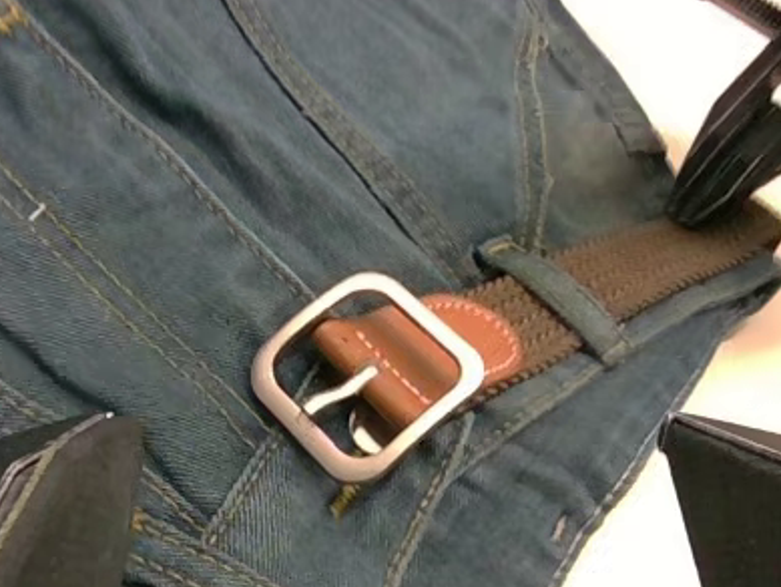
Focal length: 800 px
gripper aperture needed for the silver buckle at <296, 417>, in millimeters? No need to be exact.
42

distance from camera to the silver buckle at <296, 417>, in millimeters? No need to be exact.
170

